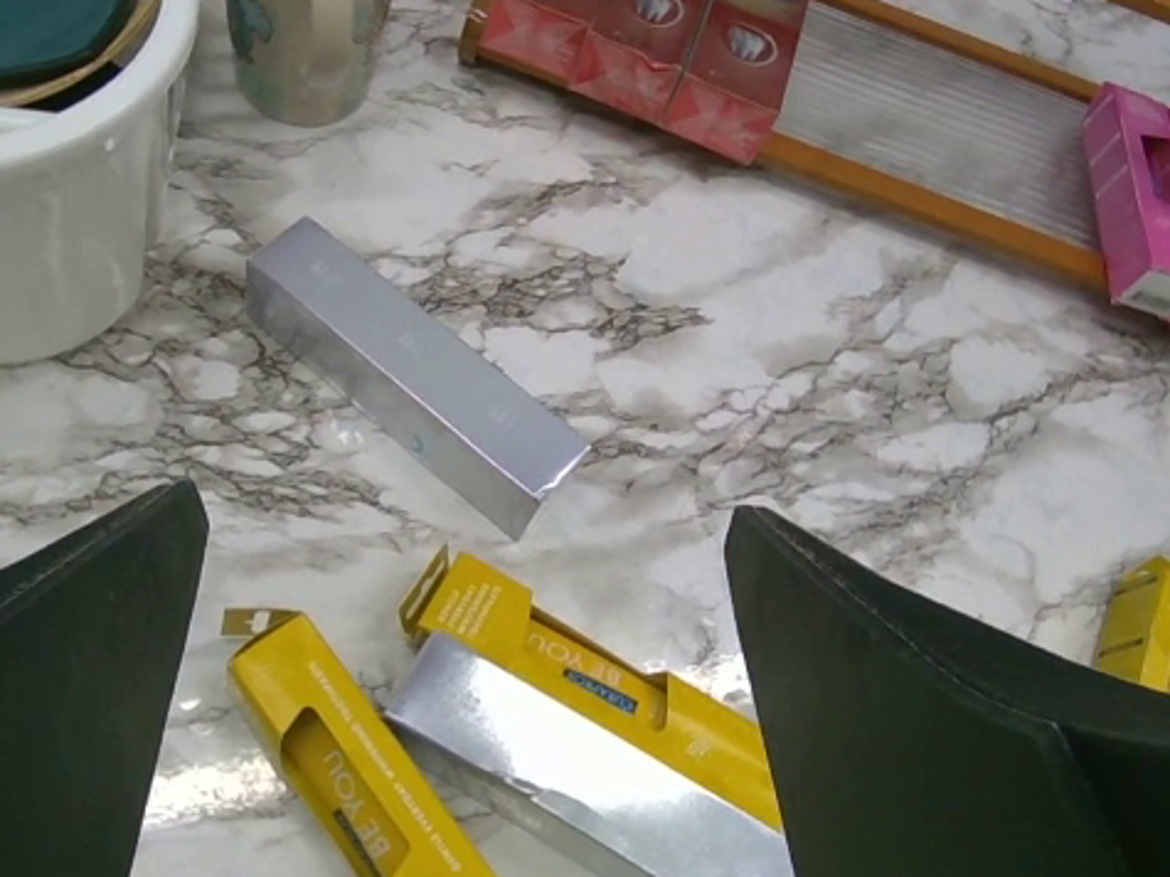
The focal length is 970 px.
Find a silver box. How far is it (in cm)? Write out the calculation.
Position in the image: (486, 439)
Edges: (260, 251), (549, 489)
Size in the image = √((549 − 260)² + (489 − 251)²) = 374 px
True size ≈ 16.5 cm
Depth = focal length × true size ÷ size in the image = 970 × 16.5 ÷ 374 = 42.8 cm
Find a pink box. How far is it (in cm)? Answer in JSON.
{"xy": [1156, 262], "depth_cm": 52.8}
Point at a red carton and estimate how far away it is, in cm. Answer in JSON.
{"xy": [651, 13], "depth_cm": 53.0}
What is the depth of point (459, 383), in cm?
41.6
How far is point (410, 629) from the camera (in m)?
0.392
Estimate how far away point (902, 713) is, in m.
0.086
